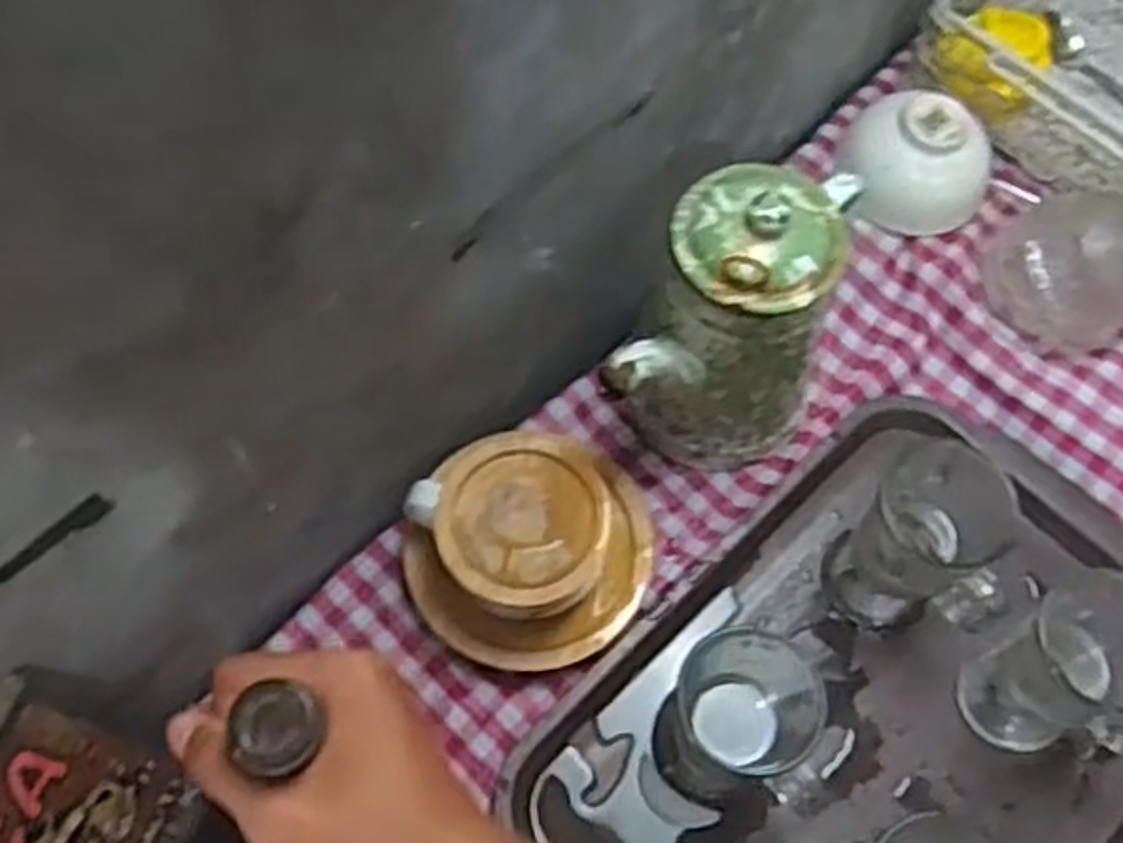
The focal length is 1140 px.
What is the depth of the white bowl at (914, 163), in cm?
81.1
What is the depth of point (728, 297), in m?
0.653
